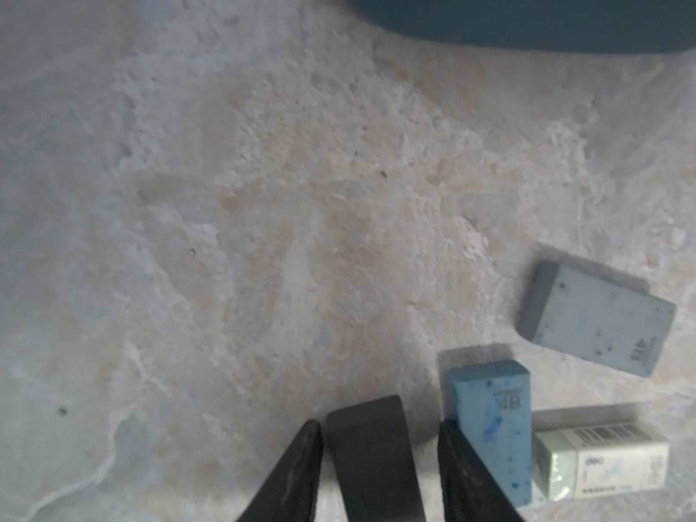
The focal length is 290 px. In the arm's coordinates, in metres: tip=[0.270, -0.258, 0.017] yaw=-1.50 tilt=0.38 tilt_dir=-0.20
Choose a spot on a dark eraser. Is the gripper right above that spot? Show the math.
Dark eraser: pixel (373, 469)
Spot straight below the gripper: (382, 430)
Error right in the picture ≈ -0.004 m
Error up in the picture ≈ -0.008 m
Picture right, in the arm's axes = (cos(yaw), sin(yaw)) = (cos(-1.50), sin(-1.50)) = (0.071, -0.997)
Picture up, in the arm's axes = (-sin(yaw), cos(yaw)) = (0.997, 0.071)
Move = error right × picture right + error up × picture up = -0.004 × (0.071, -0.997) + (-0.008) × (0.997, 0.071) = (-0.008, 0.003) m
Goal = tip + move = (0.270, -0.258) + (-0.008, 0.003) = (0.262, -0.255) m
Distance to move = √((-0.008)² + 0.003²) = 0.009 m
Lined up (within 0.02 m)? 0.009 < 0.02, so yes
